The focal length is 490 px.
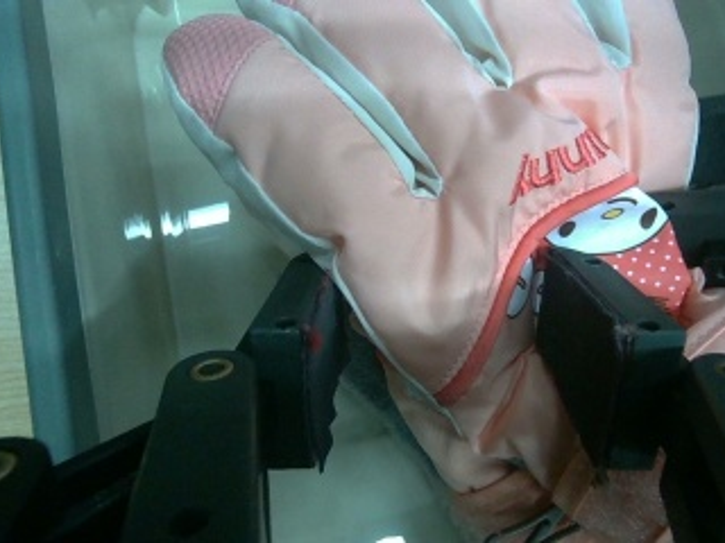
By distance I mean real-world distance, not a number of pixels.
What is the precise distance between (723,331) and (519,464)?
0.143 feet

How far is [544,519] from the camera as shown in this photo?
9.0 cm

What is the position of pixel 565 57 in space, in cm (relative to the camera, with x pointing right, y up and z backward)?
(3.8, 4.0, -8.9)

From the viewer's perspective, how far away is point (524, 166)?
0.269 feet

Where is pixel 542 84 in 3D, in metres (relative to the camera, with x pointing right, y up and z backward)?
(0.032, 0.034, -0.086)

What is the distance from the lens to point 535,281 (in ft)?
0.294

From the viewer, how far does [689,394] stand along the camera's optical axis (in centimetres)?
6.1

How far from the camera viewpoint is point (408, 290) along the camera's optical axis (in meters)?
0.082

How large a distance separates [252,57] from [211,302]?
0.095 m

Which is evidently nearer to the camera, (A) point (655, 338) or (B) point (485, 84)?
(A) point (655, 338)

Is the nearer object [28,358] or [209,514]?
[209,514]

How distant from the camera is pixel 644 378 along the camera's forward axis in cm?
6.4

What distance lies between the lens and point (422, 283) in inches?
3.24

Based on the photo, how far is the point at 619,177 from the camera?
0.085 m

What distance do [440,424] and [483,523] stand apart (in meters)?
0.024

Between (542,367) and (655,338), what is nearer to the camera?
(655,338)

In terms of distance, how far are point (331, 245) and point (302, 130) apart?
0.019 meters

